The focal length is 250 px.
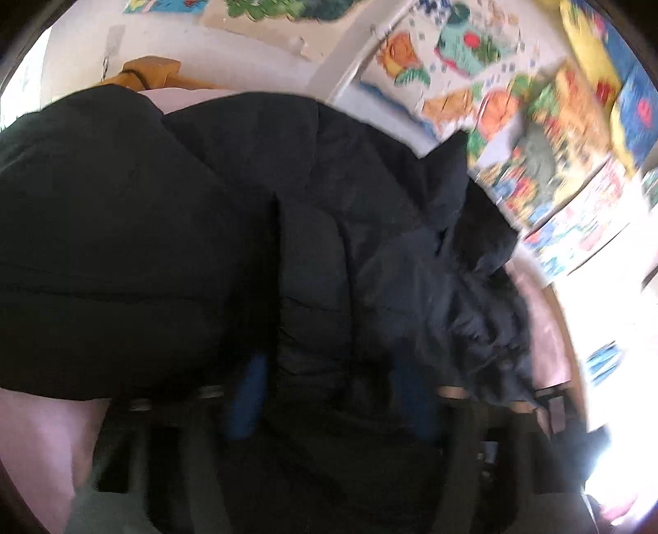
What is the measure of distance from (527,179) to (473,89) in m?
0.227

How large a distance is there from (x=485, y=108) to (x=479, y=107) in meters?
0.012

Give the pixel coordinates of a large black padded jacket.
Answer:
[205,214]

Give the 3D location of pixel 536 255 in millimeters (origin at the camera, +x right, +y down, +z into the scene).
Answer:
(555, -59, 517)

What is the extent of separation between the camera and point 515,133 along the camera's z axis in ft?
1.024

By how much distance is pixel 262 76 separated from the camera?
0.939ft

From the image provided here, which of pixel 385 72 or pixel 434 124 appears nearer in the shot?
pixel 385 72

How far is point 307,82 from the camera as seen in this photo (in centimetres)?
29.7

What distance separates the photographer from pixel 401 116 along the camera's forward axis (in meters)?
0.328

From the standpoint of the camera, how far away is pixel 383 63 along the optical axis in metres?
0.265

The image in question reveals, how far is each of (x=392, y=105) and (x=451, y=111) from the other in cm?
10.1

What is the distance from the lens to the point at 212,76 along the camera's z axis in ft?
0.903

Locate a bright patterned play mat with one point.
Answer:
(534, 136)

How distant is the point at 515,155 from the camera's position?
0.346 m

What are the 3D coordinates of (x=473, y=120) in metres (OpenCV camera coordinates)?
(0.241, -0.265, 0.315)

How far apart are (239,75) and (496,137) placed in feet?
1.468

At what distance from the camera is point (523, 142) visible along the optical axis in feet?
1.053
